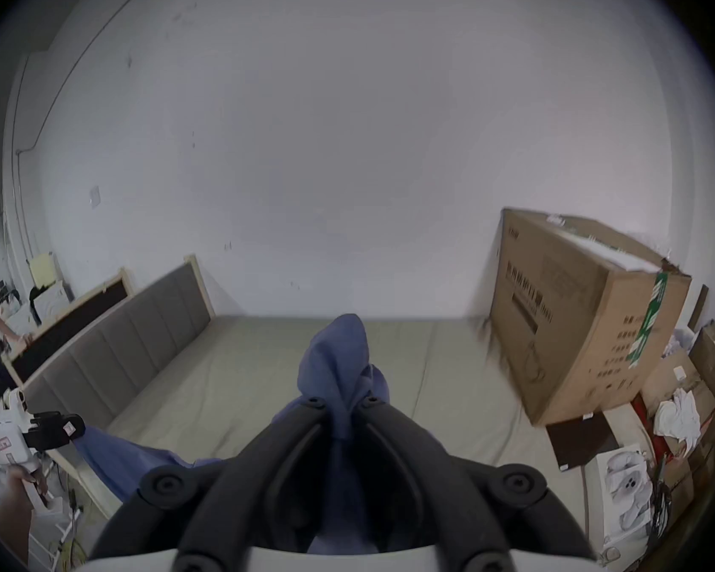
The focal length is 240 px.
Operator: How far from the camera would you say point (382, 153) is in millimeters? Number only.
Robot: 830
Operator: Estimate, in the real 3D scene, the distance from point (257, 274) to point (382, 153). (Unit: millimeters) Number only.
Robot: 815
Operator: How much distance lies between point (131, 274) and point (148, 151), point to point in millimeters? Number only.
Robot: 976
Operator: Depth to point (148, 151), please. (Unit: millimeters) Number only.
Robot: 894
